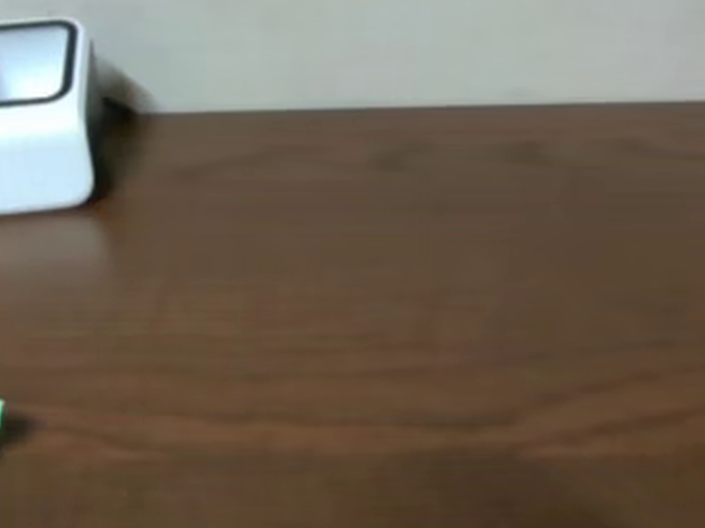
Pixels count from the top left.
closer: point (462,68) or point (402,439): point (402,439)
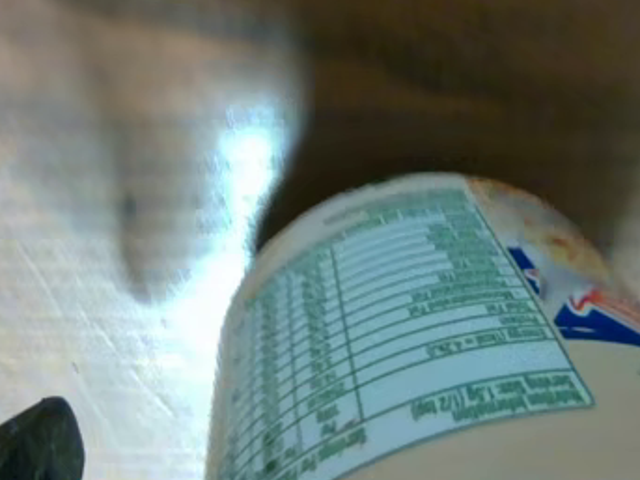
closer: point (152,411) or point (166,200): point (166,200)
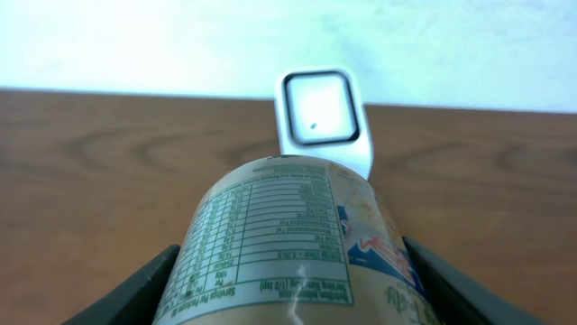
closer: point (499,239) or point (105,97): point (499,239)
